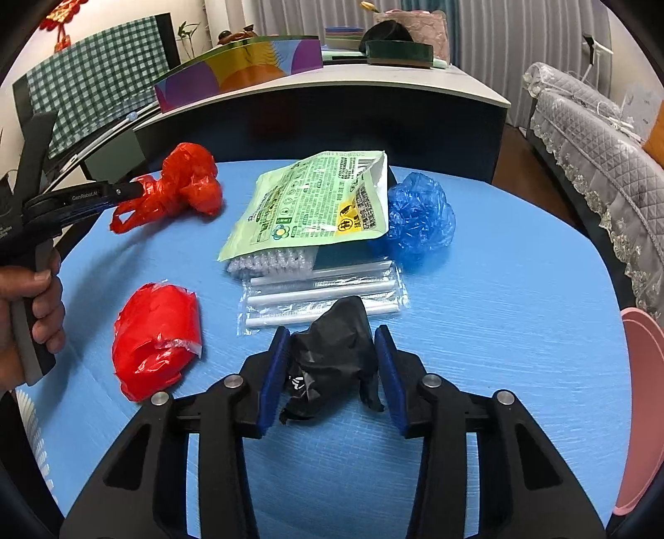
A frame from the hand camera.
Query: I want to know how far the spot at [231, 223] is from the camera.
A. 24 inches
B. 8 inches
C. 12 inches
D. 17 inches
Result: B. 8 inches
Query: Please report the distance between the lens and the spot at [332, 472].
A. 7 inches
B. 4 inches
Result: B. 4 inches
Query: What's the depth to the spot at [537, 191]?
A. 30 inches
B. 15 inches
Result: A. 30 inches
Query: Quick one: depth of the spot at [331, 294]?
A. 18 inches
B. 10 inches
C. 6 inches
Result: C. 6 inches
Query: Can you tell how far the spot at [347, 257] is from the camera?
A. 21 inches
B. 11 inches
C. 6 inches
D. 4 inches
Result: C. 6 inches
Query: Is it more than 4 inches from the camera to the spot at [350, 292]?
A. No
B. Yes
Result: B. Yes
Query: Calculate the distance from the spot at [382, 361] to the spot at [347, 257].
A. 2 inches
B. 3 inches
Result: B. 3 inches
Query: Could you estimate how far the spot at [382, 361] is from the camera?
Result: 4 inches
